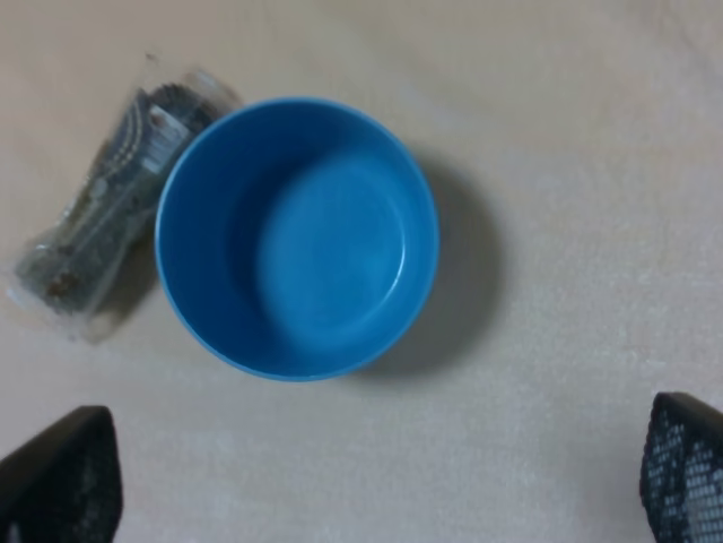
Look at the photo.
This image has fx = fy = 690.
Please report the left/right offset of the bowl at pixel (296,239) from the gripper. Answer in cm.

left by 2.9 centimeters

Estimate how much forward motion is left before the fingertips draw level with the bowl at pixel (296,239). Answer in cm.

~21.2 centimeters

